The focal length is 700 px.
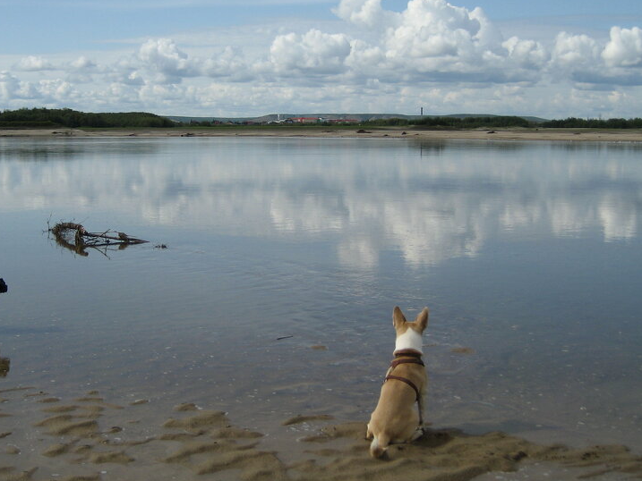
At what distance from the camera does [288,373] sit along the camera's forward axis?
8525 mm

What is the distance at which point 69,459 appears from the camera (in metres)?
6.06

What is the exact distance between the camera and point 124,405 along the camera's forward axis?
738 cm

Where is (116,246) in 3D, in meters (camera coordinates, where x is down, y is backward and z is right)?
(0.15, -17.45, -5.15)

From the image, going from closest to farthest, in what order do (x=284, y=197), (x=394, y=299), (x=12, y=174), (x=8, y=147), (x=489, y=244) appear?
(x=394, y=299) → (x=489, y=244) → (x=284, y=197) → (x=12, y=174) → (x=8, y=147)

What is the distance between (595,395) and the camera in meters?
8.02

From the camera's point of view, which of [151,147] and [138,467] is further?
[151,147]

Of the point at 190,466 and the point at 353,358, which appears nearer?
the point at 190,466

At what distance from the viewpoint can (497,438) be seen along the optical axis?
6.82 m

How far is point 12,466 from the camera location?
5.87 m

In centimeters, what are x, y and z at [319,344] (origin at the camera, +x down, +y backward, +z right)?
(144, -966, -3)

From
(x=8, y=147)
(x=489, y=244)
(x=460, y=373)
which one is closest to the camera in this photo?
(x=460, y=373)

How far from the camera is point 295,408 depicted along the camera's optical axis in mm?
7465

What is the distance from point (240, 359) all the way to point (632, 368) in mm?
4898

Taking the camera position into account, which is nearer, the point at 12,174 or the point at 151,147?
the point at 12,174

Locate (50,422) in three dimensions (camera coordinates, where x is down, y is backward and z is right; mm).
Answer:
(1815, -6847, -2692)

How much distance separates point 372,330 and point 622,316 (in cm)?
412

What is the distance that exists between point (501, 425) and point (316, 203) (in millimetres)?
18845

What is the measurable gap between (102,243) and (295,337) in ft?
30.8

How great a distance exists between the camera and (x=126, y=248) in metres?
17.2

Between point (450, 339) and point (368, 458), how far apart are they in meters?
4.06

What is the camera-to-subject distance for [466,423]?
726 cm

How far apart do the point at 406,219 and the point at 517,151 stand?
161 feet
